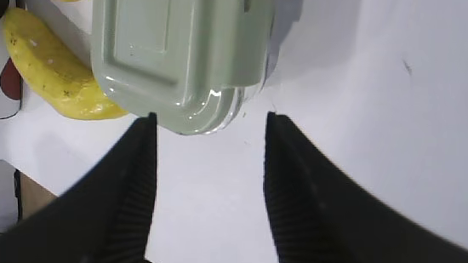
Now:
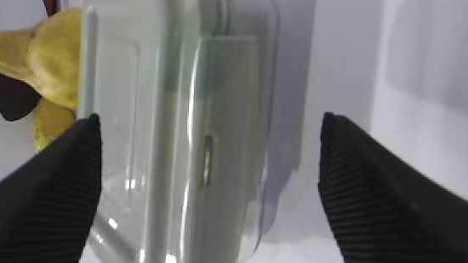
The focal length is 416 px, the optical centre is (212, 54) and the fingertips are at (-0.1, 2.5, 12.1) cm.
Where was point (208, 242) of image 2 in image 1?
[246, 58]
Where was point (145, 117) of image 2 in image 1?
out of view
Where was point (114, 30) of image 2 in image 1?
out of view
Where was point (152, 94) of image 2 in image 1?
out of view
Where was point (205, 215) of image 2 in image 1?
[245, 35]
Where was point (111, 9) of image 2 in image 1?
out of view
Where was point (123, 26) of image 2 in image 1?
out of view
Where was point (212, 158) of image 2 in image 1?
out of view
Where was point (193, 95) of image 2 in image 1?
out of view
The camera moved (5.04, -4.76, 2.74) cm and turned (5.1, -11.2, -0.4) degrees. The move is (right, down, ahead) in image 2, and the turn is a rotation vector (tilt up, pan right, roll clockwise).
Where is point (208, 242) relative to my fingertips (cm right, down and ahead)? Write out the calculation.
In image 1: (246, 58)
Lens distortion: small
Without the rotation = (246, 58) rotated by (-5.1, 11.2, 0.4) degrees = (331, 97)
Disparity in y = 97 - 242 = -145 px
Pixels from centre = 97 - 54 = 43 px
Depth = (focal length * move down - pixels from centre * move ahead) / disparity = (416 * (-4.76) - 43 * 2.74) / (-145) = (-1980.16 - 117.82) / (-145) = -2097.98 / (-145) = 14.5 cm
Right of the camera = (x - centre x) * depth / focal length = (208 - 212) * 14.5 / 416 = -0.1 cm
Down from the camera = (y - centre y) * depth / focal length = (242 - 54) * 14.5 / 416 = 6.6 cm
From the fingertips = (right, down, depth) - fingertips = (-0.1, 6.6, 14.5) - (-0.1, 2.5, 12.1) = (0.0, 4.1, 2.4) cm
Is that point where the fingertips would close? no
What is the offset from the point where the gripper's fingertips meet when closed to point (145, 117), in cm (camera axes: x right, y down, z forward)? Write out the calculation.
In image 1: out of view, so can't triangulate
Estimated depth ≈ 15.6 cm
Right of the camera = (x - centre x) * depth / focal length = (145 - 212) * 15.6 / 416 = -2.5 cm
Down from the camera = (y - centre y) * depth / focal length = (117 - 54) * 15.6 / 416 = 2.4 cm
From the fingertips = (right, down, depth) - fingertips = (-2.5, 2.4, 15.6) - (-0.1, 2.5, 12.1) = (-2.4, -0.1, 3.5) cm
Is that point where the fingertips would close? no
